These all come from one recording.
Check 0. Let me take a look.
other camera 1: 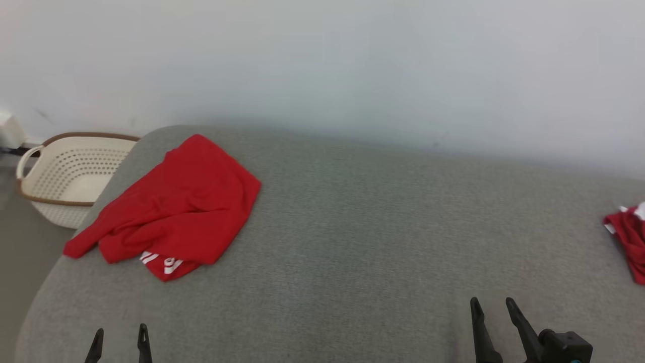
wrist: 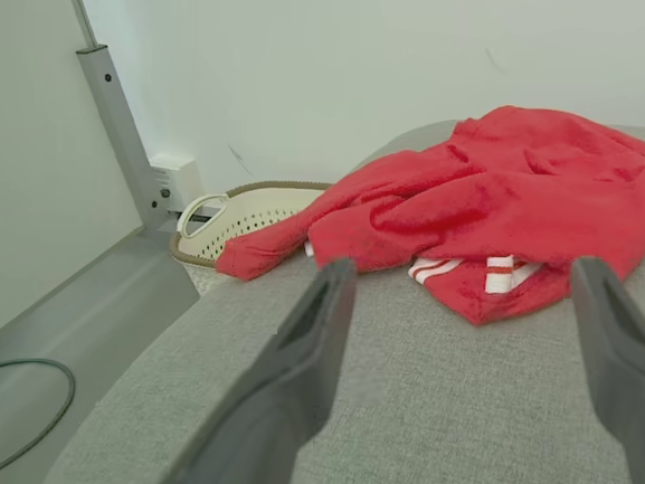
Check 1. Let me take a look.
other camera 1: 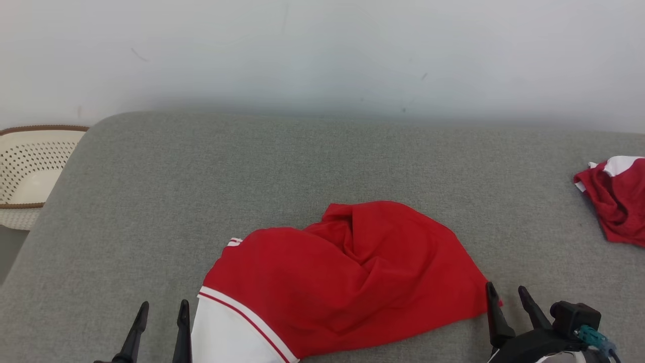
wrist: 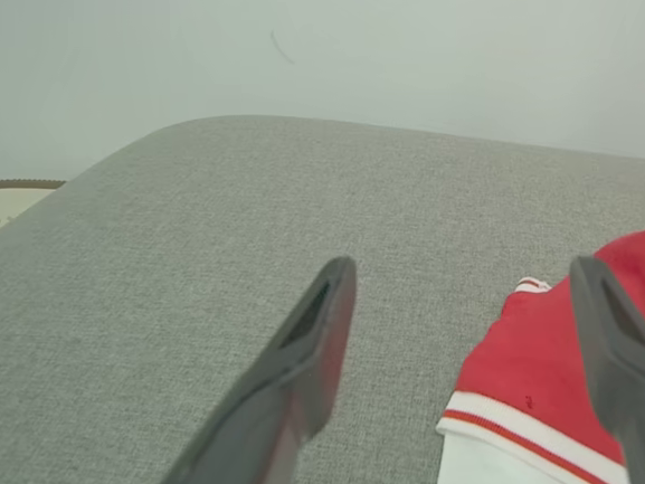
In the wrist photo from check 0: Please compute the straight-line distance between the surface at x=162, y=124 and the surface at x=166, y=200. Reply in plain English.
Between the surface at x=162, y=124 and the surface at x=166, y=200, the distance is 5 inches.
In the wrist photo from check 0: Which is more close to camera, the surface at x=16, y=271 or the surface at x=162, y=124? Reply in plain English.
Comparing how far the surface at x=16, y=271 and the surface at x=162, y=124 are from the camera, the nearer is the surface at x=16, y=271.
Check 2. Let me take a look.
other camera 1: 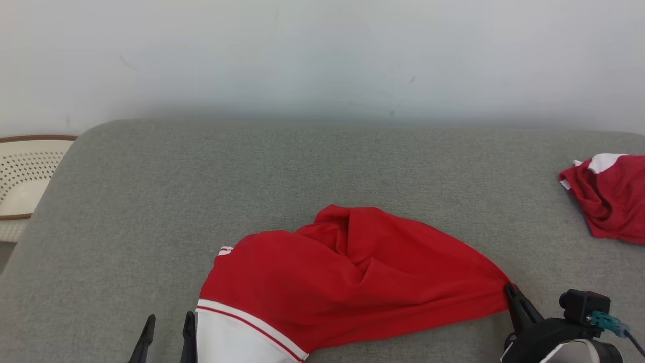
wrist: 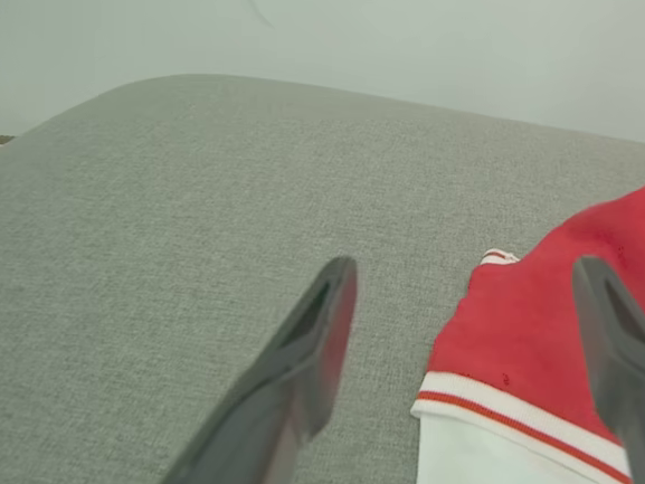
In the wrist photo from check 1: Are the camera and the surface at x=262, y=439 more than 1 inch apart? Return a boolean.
true
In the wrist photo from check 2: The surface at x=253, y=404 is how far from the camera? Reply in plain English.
From the lens, the surface at x=253, y=404 is about 3 inches away.
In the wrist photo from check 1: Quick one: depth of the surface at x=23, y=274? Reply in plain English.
The estimated depth of the surface at x=23, y=274 from the camera is 12 inches.
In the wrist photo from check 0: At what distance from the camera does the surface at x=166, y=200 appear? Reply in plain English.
The z-distance from the camera to the surface at x=166, y=200 is 39 inches.
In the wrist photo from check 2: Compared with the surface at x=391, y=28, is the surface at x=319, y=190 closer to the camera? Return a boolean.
true
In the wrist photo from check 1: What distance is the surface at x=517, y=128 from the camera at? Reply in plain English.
From the lens, the surface at x=517, y=128 is about 23 inches away.
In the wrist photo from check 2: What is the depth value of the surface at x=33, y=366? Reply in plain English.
Judging by eye, the surface at x=33, y=366 is 9 inches from the camera.
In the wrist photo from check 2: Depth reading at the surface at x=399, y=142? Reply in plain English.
The surface at x=399, y=142 lies at roughly 14 inches from the camera.
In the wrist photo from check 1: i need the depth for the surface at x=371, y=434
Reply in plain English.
The surface at x=371, y=434 has a depth from the camera of 8 inches.
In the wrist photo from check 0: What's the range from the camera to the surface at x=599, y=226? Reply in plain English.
The surface at x=599, y=226 appears at a camera distance of 10 inches.
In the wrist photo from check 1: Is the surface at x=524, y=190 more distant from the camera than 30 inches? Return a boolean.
false
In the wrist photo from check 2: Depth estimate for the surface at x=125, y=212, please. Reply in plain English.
The camera sees the surface at x=125, y=212 at a depth of 12 inches.
